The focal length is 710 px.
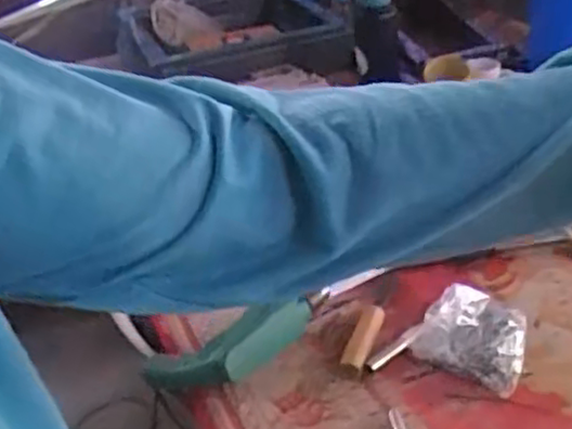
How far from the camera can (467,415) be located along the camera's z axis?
840 mm

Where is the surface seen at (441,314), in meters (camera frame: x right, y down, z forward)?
(0.192, 0.124, 0.878)

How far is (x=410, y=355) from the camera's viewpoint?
35.82 inches

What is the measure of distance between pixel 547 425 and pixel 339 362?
0.857ft

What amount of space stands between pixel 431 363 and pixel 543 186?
589 mm

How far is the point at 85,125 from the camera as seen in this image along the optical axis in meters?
0.30

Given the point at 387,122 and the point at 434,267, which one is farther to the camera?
the point at 434,267

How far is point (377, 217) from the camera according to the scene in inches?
13.70

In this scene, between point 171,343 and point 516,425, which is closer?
point 516,425

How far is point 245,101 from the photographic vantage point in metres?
0.36

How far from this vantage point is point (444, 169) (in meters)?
0.35

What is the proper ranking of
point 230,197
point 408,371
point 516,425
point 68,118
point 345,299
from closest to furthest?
point 68,118, point 230,197, point 516,425, point 408,371, point 345,299

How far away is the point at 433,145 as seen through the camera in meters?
0.35

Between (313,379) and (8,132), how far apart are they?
0.70m

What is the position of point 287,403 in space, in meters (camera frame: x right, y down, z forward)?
(0.002, 0.237, 0.896)

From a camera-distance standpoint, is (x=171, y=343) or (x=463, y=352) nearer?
(x=463, y=352)

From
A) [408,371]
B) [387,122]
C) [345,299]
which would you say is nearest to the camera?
[387,122]

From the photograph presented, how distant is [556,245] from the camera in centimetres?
105.8

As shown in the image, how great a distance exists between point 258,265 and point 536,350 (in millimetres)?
663

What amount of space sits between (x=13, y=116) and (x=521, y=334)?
0.75m

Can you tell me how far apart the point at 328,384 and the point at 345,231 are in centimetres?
60.8

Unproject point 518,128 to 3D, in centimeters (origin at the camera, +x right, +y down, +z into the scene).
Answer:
(11.6, -4.3, 35.2)

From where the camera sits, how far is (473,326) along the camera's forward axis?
881 millimetres
